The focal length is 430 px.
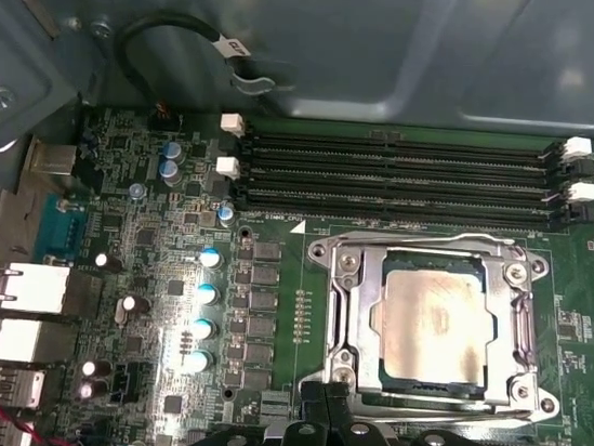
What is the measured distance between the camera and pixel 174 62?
0.170 meters

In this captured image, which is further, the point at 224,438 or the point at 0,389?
the point at 0,389

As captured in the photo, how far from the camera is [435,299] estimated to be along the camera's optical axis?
17.0 centimetres

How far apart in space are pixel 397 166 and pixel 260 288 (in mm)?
81

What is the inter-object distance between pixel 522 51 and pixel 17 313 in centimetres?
20.0

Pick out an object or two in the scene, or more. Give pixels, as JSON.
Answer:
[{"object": "large square window", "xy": [429, 245]}]

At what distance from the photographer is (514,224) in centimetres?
18.5

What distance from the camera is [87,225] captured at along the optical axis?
0.186 meters

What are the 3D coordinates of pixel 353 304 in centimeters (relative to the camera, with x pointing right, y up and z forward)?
(2.3, -3.3, 17.2)

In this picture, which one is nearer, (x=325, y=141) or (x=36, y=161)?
(x=36, y=161)

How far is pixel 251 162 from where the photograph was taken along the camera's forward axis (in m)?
0.187

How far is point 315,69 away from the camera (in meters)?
0.177

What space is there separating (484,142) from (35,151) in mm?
190

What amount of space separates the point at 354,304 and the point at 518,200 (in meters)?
0.087

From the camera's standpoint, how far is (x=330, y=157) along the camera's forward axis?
0.633ft

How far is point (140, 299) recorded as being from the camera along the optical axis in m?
0.171

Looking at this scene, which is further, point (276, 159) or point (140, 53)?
point (276, 159)

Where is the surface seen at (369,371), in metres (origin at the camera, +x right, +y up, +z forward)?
(0.028, -0.057, 0.163)
